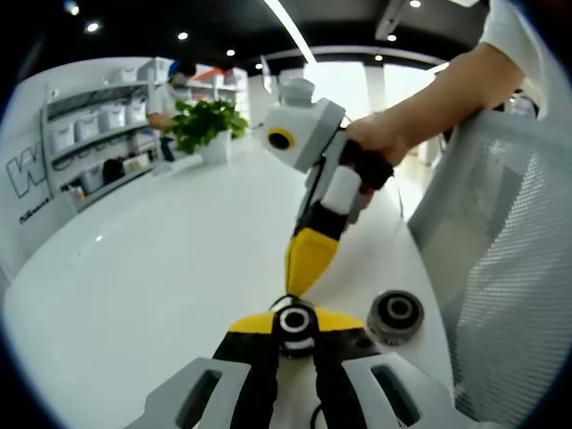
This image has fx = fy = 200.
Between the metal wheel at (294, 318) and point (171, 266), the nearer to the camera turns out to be the metal wheel at (294, 318).
